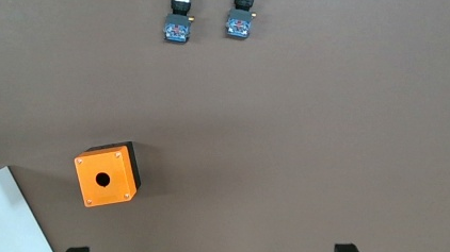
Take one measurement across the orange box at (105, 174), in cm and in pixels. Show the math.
Actual size ~ 8.5 cm
Edge pixels: (79, 180), (136, 169)
Size in pixels = sqrt((136 - 79)**2 + (180 - 169)**2) = 58 px
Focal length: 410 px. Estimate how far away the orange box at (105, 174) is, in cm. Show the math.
Distance = focal length * actual size / size in pixels = 410 * 8.5 / 58 = 60.1 cm
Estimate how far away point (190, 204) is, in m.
0.682
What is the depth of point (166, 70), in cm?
64.9
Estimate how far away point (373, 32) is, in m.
0.636
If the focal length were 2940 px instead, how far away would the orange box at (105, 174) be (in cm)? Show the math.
Distance = focal length * actual size / size in pixels = 2940 * 8.5 / 58 = 430.9 cm
